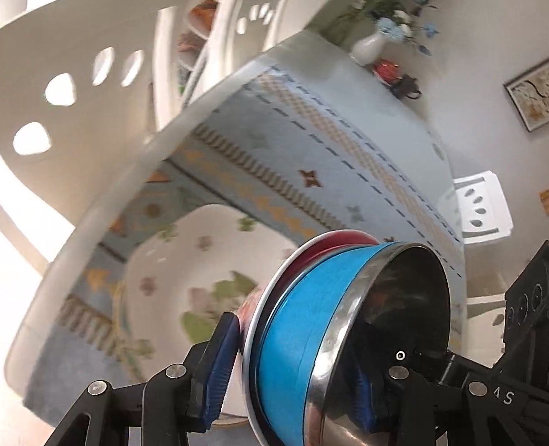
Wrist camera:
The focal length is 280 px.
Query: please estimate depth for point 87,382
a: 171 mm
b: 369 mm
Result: a: 171 mm
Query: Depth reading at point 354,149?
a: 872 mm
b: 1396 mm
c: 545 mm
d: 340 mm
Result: c: 545 mm
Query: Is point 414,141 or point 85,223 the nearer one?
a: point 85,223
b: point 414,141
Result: a: point 85,223
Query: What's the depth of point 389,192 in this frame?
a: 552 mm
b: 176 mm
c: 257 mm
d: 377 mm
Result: a: 552 mm
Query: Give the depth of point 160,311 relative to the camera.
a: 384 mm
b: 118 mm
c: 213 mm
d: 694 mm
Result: c: 213 mm
